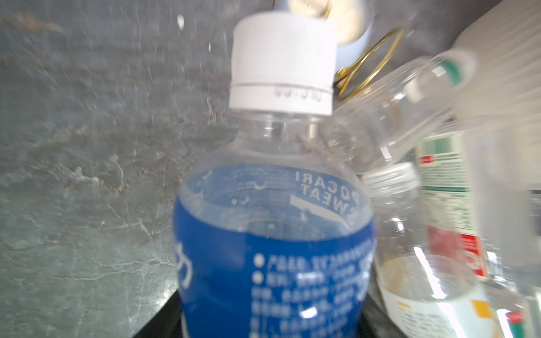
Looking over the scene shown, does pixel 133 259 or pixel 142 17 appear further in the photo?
pixel 142 17

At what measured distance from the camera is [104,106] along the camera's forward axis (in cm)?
15.6

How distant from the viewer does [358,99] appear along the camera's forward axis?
0.14 meters

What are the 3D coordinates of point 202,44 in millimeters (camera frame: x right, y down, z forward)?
(-65, -103, 180)

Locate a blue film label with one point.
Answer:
(272, 257)

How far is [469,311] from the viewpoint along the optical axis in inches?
4.73

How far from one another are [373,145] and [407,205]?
5.6 centimetres

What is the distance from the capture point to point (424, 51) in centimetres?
23.8

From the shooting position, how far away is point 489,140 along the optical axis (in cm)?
15.7

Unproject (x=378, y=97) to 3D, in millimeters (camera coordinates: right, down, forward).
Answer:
(83, -45, 145)

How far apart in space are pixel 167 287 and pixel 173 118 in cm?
12.8

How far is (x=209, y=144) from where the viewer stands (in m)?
0.17

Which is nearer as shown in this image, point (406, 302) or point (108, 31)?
point (406, 302)

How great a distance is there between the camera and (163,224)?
0.500 ft

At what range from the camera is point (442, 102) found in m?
0.16

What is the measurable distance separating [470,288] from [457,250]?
2.5 cm

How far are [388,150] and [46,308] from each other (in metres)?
0.27

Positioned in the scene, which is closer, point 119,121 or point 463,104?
point 119,121
